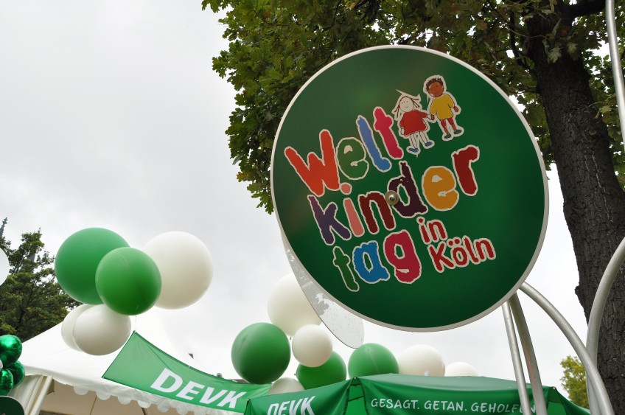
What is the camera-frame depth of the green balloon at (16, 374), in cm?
506.6
